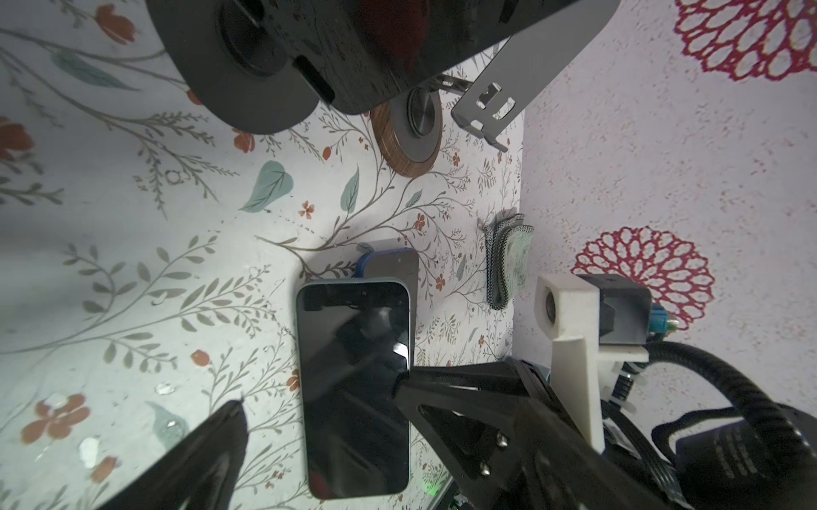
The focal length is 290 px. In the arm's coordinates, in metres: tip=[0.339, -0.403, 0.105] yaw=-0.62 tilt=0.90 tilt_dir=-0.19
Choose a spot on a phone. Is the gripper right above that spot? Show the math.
Phone: at (353, 317)
Going straight down, the gripper lands at: (261, 336)
Gap right in the image ≈ 0.050 m
Gap up in the image ≈ 0.000 m
Image right, in the arm's axes = (cos(yaw), sin(yaw)) = (cos(-0.62), sin(-0.62)) = (0.814, -0.581)
Image up, in the arm's axes = (-sin(yaw), cos(yaw)) = (0.581, 0.814)
Move = gap right × image right + gap up × image up = 0.050 × (0.814, -0.581) + 0.000 × (0.581, 0.814) = (0.041, -0.029) m
New position = tip + move = (0.339, -0.403) + (0.041, -0.029) = (0.380, -0.432) m
Distance to move = √(0.041² + (-0.029)²) = 0.050 m
Lined up (within 0.02 m)? 0.050 ≥ 0.02, so no
